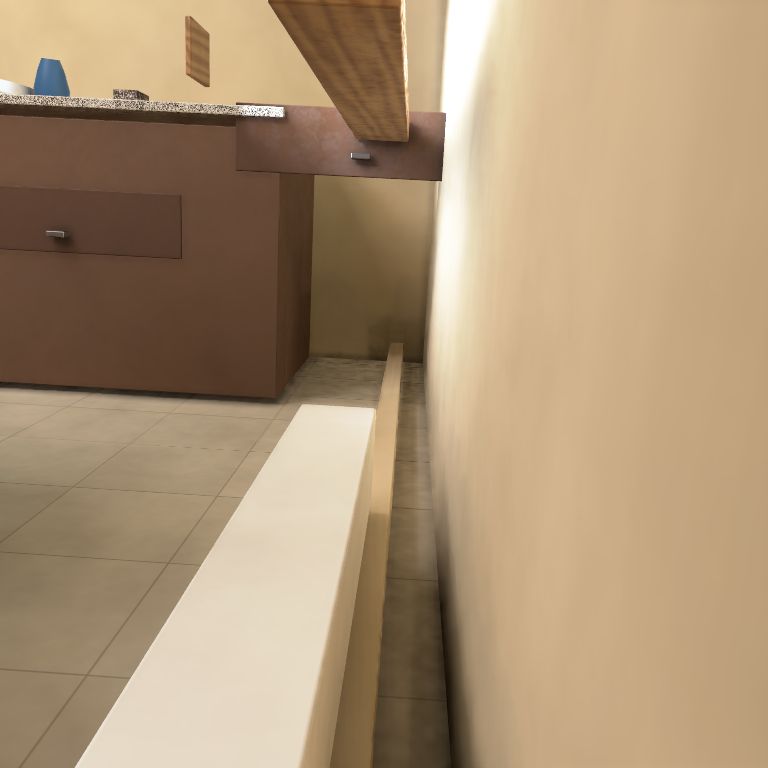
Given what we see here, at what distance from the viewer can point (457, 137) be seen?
1462 mm

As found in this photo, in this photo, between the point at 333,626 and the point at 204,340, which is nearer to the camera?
the point at 333,626

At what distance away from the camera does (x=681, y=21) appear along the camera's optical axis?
0.732 ft

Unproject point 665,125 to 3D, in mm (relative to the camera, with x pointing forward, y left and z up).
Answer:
(232, -92, 84)

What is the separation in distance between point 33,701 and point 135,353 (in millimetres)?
1591

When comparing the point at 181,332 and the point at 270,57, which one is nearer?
the point at 181,332

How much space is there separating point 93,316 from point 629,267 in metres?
2.318

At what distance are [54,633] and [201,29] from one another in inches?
83.04

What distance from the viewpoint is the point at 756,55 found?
0.563 feet

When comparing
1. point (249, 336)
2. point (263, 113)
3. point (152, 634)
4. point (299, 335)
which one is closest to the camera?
point (152, 634)

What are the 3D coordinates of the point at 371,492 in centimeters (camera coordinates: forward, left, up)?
(124.3, 2.2, -18.9)

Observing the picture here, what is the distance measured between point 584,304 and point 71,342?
7.596 feet

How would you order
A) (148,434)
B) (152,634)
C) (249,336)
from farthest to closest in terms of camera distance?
(249,336) > (148,434) > (152,634)

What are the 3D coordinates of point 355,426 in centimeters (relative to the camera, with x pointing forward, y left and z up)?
(111.4, 4.5, -6.6)

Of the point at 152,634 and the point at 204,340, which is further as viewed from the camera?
the point at 204,340

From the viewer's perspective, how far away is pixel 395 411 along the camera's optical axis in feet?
6.447

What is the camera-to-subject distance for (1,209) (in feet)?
7.413

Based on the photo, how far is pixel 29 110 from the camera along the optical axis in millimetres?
2295

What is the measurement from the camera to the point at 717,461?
0.180 metres

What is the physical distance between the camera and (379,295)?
3162 mm

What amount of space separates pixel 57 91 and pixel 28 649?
84.96 inches

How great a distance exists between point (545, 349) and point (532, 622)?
0.154 meters

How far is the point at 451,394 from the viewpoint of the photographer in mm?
1182
